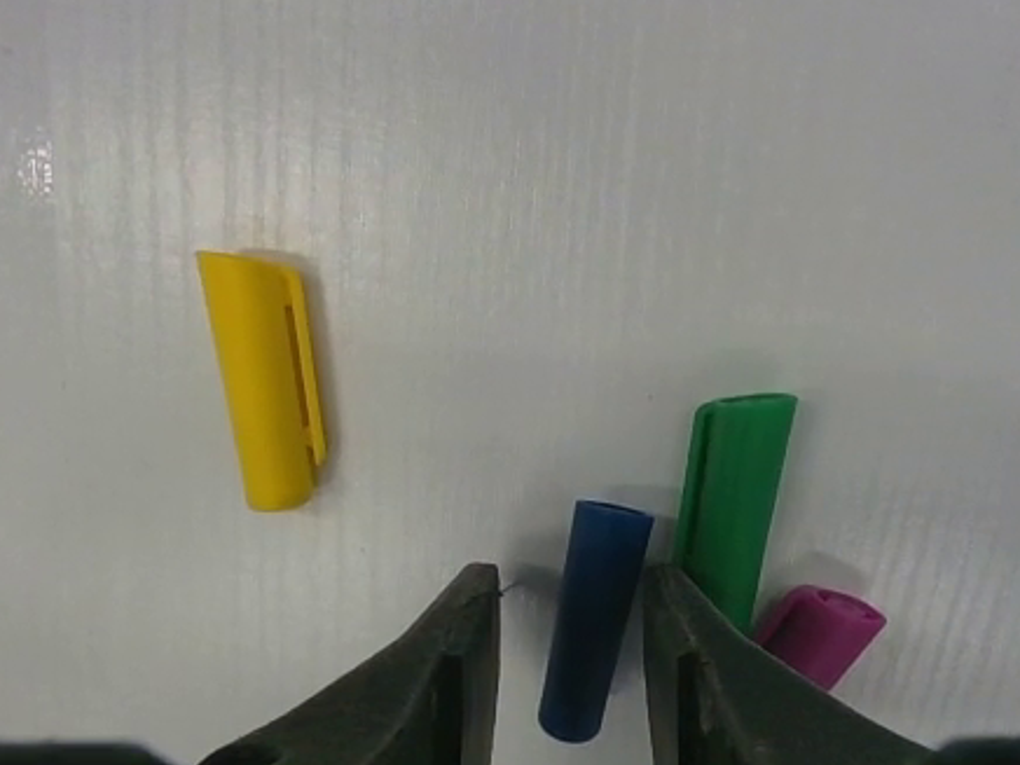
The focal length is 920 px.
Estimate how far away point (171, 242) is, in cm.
14.7
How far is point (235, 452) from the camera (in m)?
0.156
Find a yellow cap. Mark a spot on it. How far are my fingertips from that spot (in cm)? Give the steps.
Where the fingertips would meet: at (569, 582), depth ≈ 15.0 cm
Yellow cap: at (258, 302), depth ≈ 14.0 cm
Ahead = object depth - fingertip depth = 14.0 - 15.0 = -1.0 cm
Right of the fingertips ≈ -4.8 cm
Down from the fingertips ≈ -4.4 cm
Distance = √(ahead² + right² + down²) = √((-1.0)² + (-4.8)² + (-4.4)²) = 6.6 cm
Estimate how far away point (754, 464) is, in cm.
13.7
